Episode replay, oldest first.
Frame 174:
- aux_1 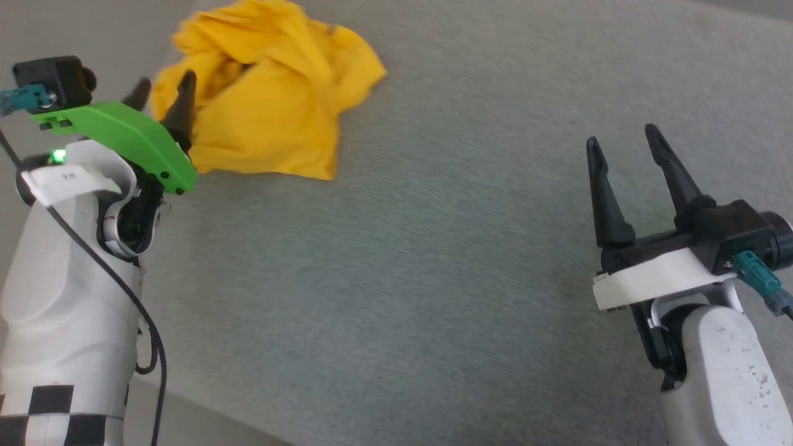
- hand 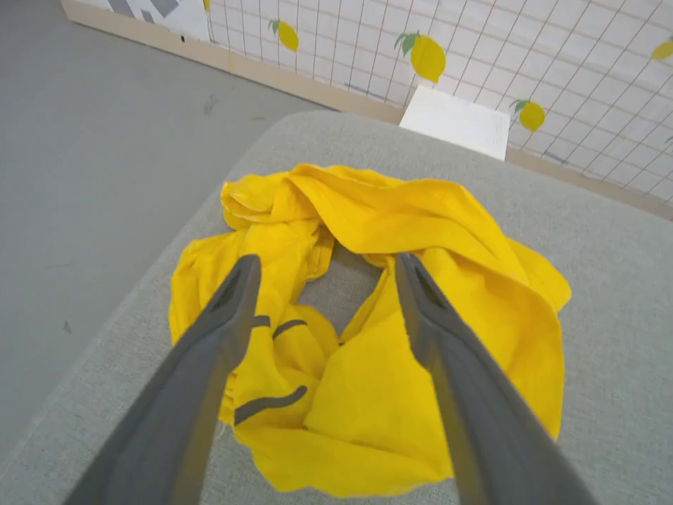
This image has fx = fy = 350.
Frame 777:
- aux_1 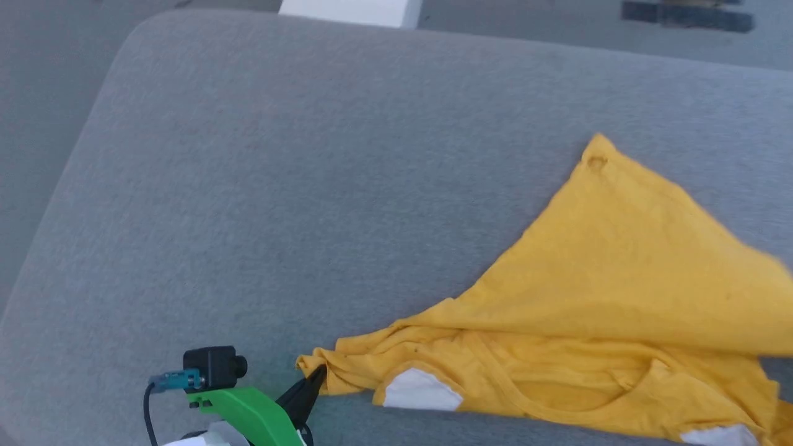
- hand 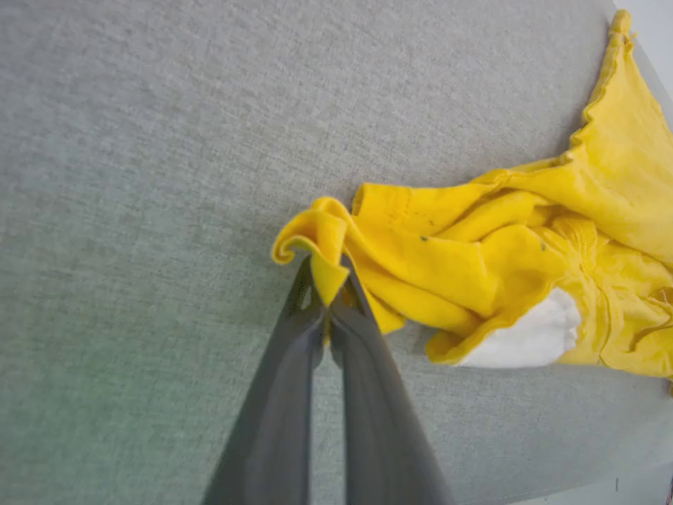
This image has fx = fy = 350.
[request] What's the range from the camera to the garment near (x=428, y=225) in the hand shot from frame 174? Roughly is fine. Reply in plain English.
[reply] Looking through the camera, the garment near (x=428, y=225) in the hand shot from frame 174 is about 0.21 meters away.
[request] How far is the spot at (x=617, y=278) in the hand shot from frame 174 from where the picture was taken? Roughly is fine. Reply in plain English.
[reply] The camera is separated from the spot at (x=617, y=278) in the hand shot from frame 174 by 0.28 meters.
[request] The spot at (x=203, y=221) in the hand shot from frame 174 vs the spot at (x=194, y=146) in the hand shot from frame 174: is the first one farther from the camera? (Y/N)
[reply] N
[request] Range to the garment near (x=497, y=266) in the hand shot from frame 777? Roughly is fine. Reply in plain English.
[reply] Measured from the camera, the garment near (x=497, y=266) in the hand shot from frame 777 is 0.15 meters away.
